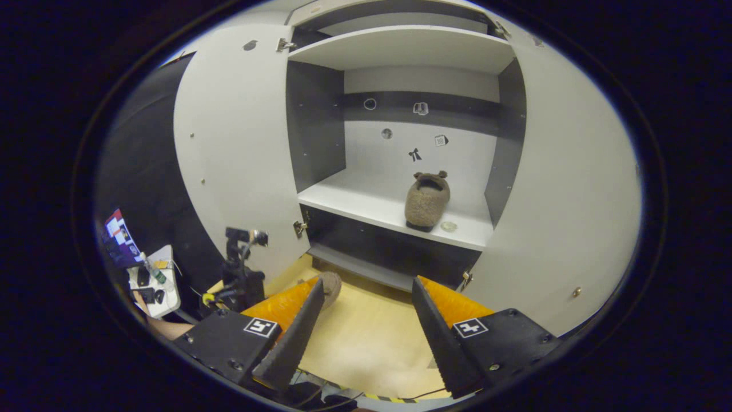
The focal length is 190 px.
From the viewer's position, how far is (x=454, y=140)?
0.46 m

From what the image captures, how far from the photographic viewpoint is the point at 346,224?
2.190 ft

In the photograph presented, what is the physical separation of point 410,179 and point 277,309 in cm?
56.7

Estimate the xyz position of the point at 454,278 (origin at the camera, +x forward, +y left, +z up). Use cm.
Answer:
(42.7, -23.4, -20.9)

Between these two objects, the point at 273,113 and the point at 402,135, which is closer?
the point at 273,113

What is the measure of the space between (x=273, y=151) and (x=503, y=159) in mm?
521

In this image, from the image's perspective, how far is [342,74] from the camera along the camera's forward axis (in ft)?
1.55

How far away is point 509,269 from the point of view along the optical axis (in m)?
0.18

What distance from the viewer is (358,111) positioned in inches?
21.41

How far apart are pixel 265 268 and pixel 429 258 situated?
18.21 inches

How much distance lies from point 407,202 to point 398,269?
24.9 centimetres

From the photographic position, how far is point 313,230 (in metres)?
0.56

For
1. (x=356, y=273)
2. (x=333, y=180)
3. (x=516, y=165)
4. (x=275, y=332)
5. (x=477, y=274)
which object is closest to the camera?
(x=275, y=332)

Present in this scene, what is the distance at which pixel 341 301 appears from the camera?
1.596 feet

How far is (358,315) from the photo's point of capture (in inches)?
17.36

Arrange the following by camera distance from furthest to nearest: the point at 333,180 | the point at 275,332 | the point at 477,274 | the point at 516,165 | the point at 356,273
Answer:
the point at 333,180
the point at 356,273
the point at 477,274
the point at 516,165
the point at 275,332

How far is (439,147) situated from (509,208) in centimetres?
33.6

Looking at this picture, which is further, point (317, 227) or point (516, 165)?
point (317, 227)

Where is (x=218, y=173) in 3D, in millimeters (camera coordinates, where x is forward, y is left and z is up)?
(253, 282, 79)

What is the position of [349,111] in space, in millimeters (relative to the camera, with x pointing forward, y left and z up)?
(557, 67, 391)

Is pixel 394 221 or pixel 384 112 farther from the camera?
pixel 384 112

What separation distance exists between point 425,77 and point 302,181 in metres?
0.51

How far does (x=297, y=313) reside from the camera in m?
0.09
